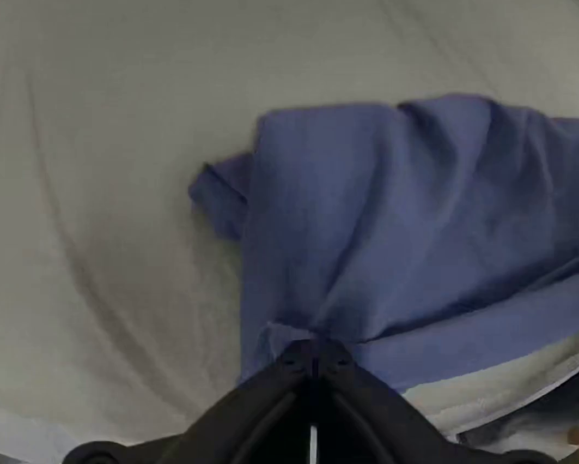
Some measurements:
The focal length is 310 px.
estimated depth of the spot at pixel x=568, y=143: 7.3 in
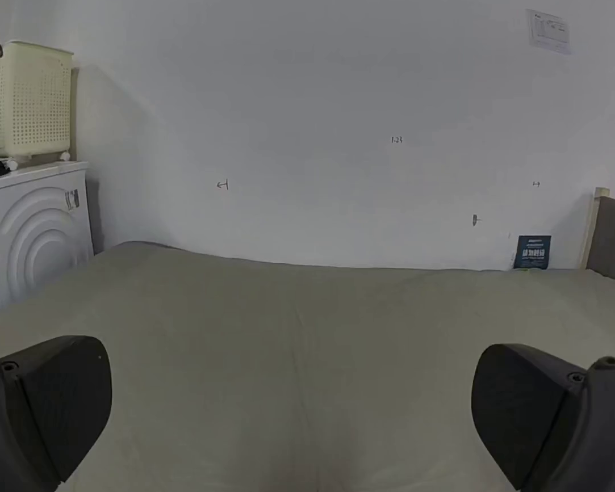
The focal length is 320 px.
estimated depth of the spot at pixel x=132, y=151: 46.2 in
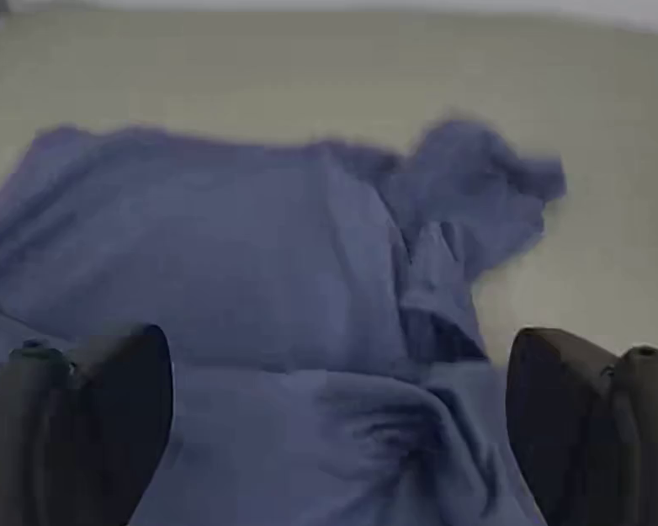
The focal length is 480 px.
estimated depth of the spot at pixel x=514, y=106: 20.3 in
